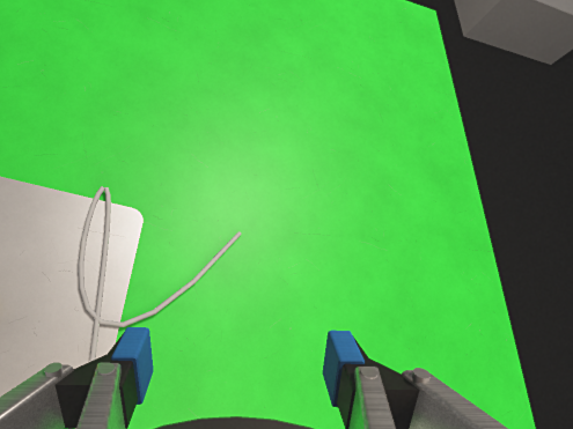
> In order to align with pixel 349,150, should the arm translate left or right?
right
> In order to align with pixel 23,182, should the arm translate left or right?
left
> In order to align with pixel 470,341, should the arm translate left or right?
right
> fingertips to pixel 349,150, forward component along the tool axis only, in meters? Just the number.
0.363
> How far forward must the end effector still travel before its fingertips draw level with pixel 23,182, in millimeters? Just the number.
213
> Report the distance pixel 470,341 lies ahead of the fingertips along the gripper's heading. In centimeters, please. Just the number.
24.7
